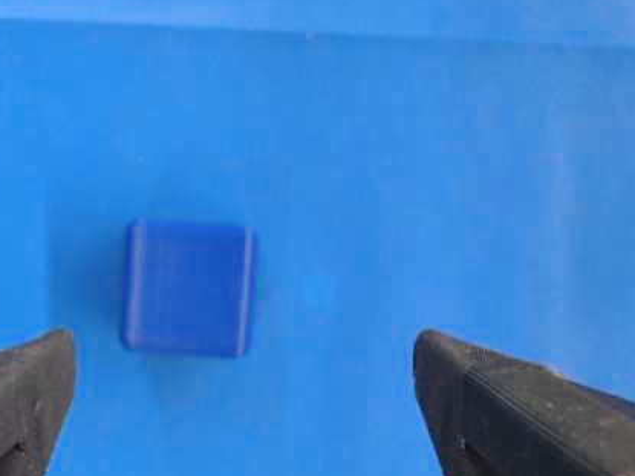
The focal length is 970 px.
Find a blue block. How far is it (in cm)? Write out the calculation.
Position in the image: (187, 286)
Opposite edges: (184, 354), (190, 222)
Apparent size = √((190 - 184)² + (354 - 222)²) = 132 px
True size ≈ 4.1 cm
Depth = focal length × true size / apparent size = 970 × 4.1 / 132 = 30.1 cm
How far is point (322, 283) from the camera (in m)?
0.342
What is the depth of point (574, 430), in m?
0.109
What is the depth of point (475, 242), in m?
0.343
